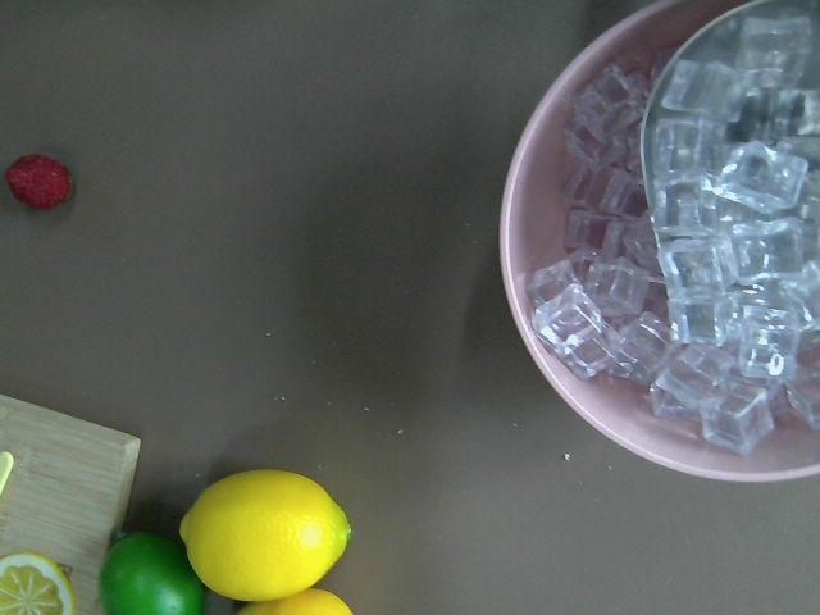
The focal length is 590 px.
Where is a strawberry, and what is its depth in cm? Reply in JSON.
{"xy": [39, 180], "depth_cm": 33.9}
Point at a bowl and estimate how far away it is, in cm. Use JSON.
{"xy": [613, 404], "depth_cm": 28.5}
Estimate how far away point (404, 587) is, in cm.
36.3
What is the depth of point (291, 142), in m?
0.350
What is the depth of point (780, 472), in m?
0.247
